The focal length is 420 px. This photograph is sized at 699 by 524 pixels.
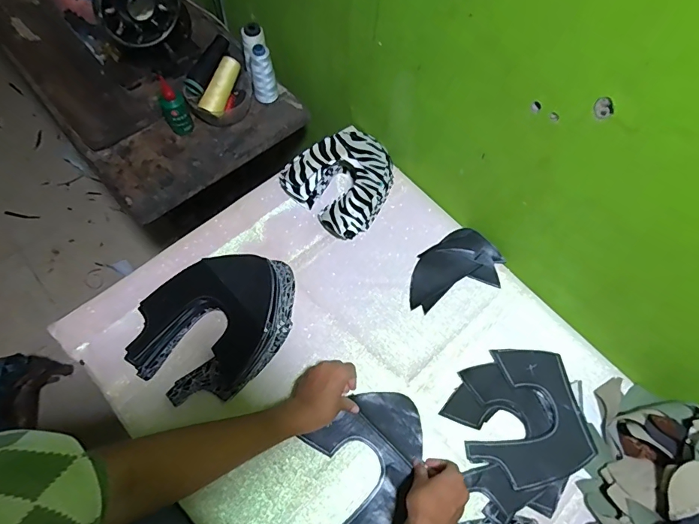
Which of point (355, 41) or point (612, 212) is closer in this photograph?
point (612, 212)

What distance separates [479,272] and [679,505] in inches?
15.39

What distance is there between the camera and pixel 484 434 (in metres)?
0.61

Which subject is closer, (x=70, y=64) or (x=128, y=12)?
(x=128, y=12)

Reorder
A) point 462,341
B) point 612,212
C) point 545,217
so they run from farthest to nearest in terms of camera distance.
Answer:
point 462,341
point 545,217
point 612,212

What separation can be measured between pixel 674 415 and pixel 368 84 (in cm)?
68.8

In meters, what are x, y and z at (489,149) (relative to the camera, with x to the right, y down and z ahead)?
(0.199, -0.160, 0.596)

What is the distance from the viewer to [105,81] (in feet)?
2.81

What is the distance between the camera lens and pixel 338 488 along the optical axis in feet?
1.93

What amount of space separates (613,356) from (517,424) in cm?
18.8

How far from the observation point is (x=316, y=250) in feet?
2.42

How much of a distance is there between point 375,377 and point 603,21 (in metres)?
0.51

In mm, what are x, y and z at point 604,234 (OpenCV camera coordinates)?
(330, -35, 542)

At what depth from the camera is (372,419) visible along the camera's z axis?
24.29 inches

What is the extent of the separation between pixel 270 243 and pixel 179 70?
0.46 metres

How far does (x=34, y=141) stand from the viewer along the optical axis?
1.85 metres

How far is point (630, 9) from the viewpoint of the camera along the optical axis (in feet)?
1.19

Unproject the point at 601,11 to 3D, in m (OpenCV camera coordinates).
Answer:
(0.229, -0.227, 0.381)

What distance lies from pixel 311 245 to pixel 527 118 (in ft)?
1.28

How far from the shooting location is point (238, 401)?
0.62 meters

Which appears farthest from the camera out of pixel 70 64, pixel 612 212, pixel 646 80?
pixel 70 64

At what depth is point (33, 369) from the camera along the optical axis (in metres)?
1.17

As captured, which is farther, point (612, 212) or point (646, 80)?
point (612, 212)
